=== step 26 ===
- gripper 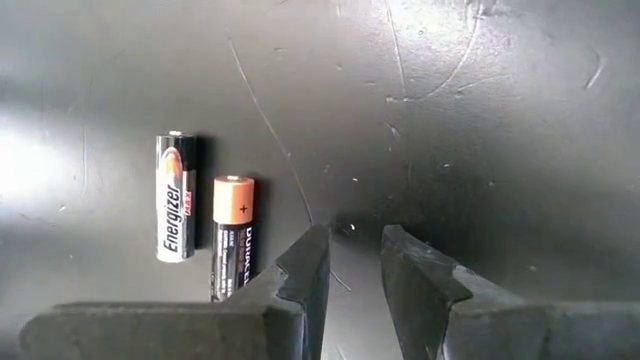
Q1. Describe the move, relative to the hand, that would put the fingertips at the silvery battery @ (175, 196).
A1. left: 0.065 m, up: 0.008 m, forward: 0.017 m

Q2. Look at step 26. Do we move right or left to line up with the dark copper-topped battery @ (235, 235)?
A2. left

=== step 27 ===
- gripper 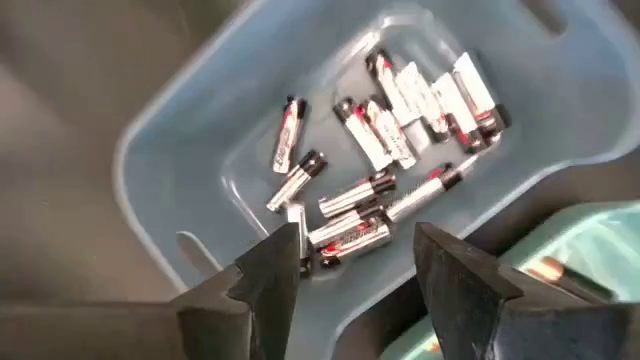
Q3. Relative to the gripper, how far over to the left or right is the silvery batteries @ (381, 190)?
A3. right: 0.024 m

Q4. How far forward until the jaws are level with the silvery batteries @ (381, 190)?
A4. 0.079 m

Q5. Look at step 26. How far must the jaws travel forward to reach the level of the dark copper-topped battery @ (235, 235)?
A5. 0.007 m

